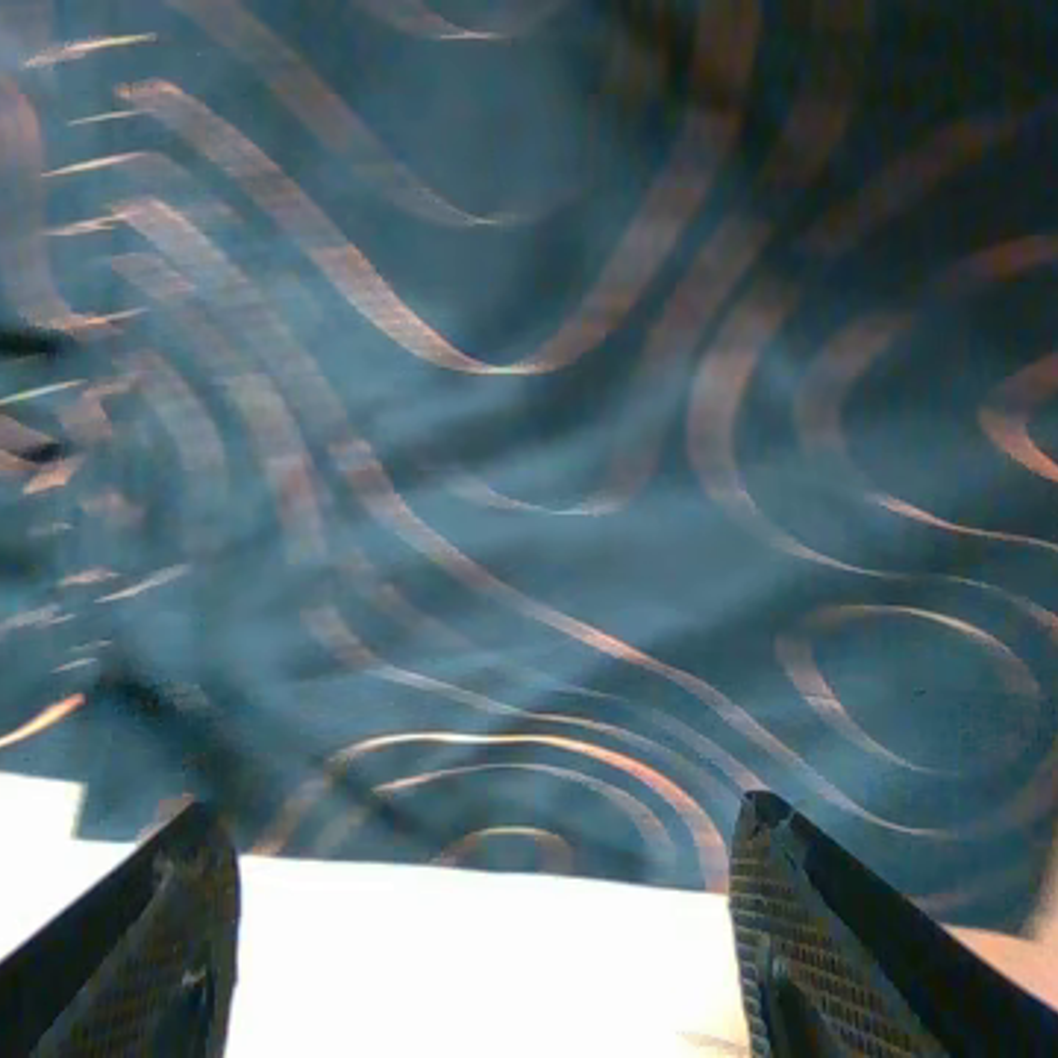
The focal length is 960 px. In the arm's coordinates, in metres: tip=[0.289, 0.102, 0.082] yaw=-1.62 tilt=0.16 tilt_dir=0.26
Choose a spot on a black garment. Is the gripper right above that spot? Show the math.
Black garment: at (433, 427)
Where the gripper would land: (506, 572)
Error right in the picture ≈ -0.013 m
Error up in the picture ≈ 0.028 m
Picture right, in the arm's axes = (cos(yaw), sin(yaw)) = (cos(-1.62), sin(-1.62)) = (-0.049, -0.999)
Picture up, in the arm's axes = (-sin(yaw), cos(yaw)) = (0.999, -0.049)
Move = error right × picture right + error up × picture up = -0.013 × (-0.049, -0.999) + 0.028 × (0.999, -0.049) = (0.029, 0.012) m
Target = tip + move = (0.289, 0.102) + (0.029, 0.012) = (0.318, 0.114) m
Distance to move = √(0.029² + 0.012²) = 0.031 m
Lined up (within 0.02 m)? 0.031 ≥ 0.02, so no
